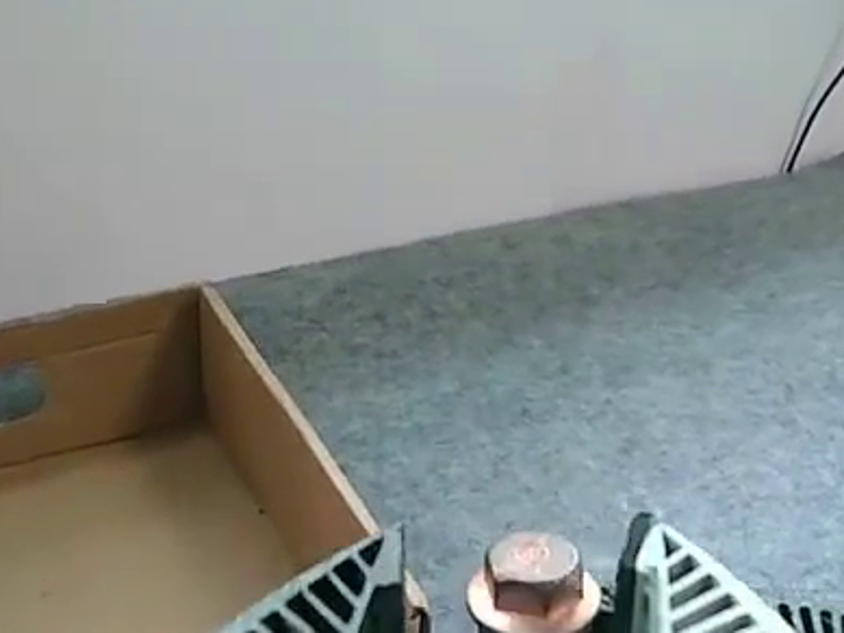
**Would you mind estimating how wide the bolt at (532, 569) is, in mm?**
~14mm.

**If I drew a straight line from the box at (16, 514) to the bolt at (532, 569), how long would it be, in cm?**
~29.3cm.

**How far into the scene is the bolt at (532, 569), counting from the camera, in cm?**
~13.9cm.

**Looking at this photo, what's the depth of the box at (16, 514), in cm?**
~37.2cm.

